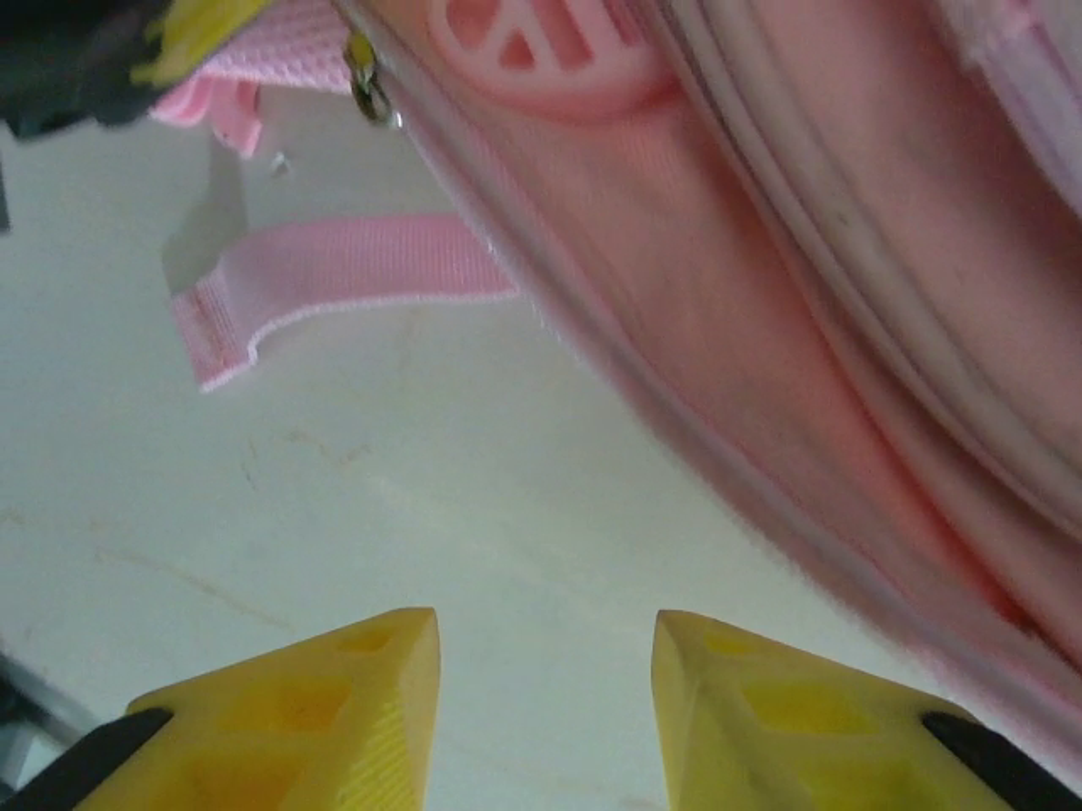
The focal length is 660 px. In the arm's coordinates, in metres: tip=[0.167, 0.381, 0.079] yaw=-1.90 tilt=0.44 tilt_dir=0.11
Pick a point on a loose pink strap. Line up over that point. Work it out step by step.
Loose pink strap: at (338, 279)
Spot straight below the gripper: (597, 533)
Error right in the image ~ -0.060 m
Error up in the image ~ 0.059 m
Image right, in the arm's axes = (cos(yaw), sin(yaw)) = (cos(-1.90), sin(-1.90)) = (-0.323, -0.946)
Image up, in the arm's axes = (-sin(yaw), cos(yaw)) = (0.946, -0.323)
Move = error right * image right + error up * image up = -0.060 * (-0.323, -0.946) + 0.059 * (0.946, -0.323) = (0.075, 0.038) m
Goal = tip + move = (0.167, 0.381) + (0.075, 0.038) = (0.242, 0.419) m
Distance to move = sqrt(0.075**2 + 0.038**2) = 0.084 m
Lined up already (within 0.02 m)? 0.084 >= 0.02, so no
